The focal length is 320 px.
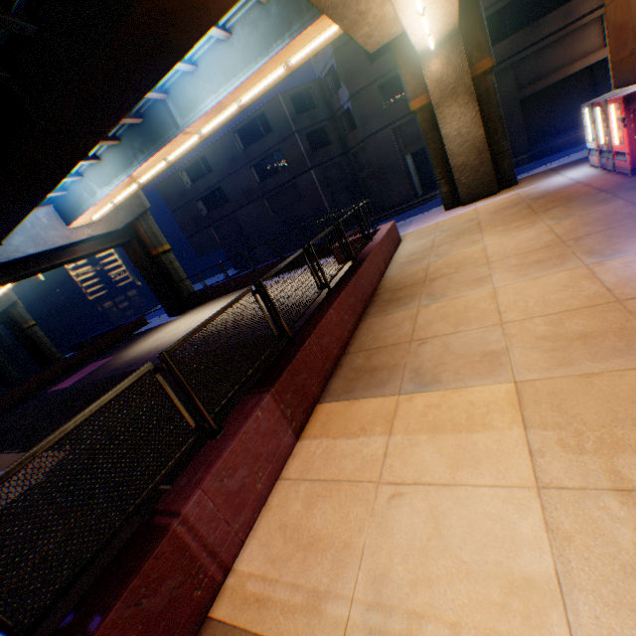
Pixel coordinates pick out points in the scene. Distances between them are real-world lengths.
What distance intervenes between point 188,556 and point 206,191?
33885 mm

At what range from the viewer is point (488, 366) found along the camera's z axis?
177 inches

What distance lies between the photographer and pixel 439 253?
993cm

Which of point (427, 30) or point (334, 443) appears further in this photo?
point (427, 30)

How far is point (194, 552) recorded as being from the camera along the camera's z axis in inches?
124

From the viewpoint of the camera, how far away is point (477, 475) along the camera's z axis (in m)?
3.17

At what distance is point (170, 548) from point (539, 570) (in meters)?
3.08

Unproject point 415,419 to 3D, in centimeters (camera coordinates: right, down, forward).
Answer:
(129, 134, 419)

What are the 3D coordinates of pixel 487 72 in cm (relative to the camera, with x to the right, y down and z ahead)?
(657, -954, 1234)

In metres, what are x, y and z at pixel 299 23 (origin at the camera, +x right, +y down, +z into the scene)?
(-0.57, -9.10, 9.82)

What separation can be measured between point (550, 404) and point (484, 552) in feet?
5.90

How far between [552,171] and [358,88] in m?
16.2

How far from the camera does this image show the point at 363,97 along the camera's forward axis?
76.7 ft

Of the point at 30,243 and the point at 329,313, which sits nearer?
the point at 329,313

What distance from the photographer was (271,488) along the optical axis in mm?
4195

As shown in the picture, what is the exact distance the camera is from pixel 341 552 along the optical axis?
10.1ft

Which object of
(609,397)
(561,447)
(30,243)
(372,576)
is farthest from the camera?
(30,243)

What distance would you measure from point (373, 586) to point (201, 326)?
3.57 metres

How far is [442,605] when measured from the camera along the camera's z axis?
7.88 ft

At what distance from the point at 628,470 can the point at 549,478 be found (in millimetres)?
578

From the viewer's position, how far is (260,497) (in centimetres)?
401

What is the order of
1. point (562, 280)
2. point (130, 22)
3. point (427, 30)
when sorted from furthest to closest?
point (427, 30) > point (130, 22) > point (562, 280)

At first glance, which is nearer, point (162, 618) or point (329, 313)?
point (162, 618)
